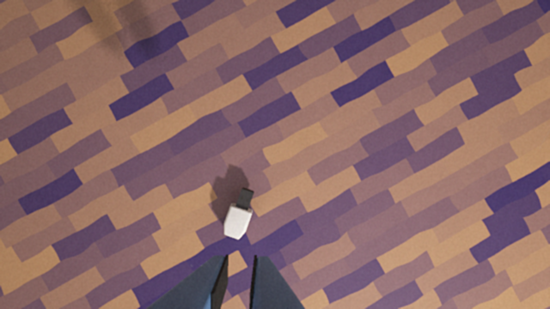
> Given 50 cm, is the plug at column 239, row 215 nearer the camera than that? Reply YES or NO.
YES.
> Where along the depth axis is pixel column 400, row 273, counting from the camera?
Roughly 21.9 cm.
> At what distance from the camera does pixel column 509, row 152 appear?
Roughly 21.9 cm.
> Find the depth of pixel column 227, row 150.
Roughly 21.4 cm.
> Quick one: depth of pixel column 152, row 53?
Roughly 21.2 cm.
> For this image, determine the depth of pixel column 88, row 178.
Roughly 21.3 cm.
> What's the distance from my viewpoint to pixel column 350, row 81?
Roughly 21.6 cm.
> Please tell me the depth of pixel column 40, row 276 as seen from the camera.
Roughly 21.3 cm.
